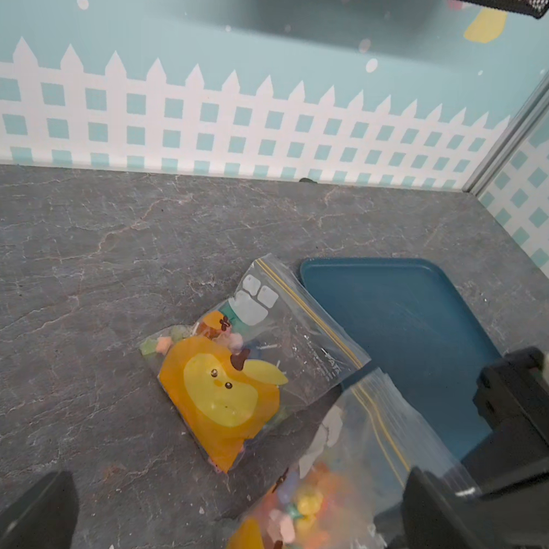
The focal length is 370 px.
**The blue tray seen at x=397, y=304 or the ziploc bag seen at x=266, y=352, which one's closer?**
The nearer one is the ziploc bag.

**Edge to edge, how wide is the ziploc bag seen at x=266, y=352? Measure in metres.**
0.141 m, roughly.

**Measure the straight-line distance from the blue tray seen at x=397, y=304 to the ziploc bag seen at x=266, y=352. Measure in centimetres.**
Close to 26.8 cm.

